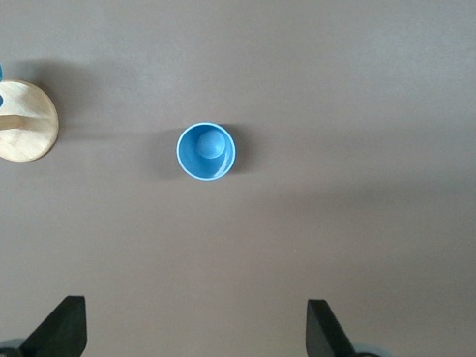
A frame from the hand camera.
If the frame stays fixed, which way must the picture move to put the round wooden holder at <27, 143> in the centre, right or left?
right

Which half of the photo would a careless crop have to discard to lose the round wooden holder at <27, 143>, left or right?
left

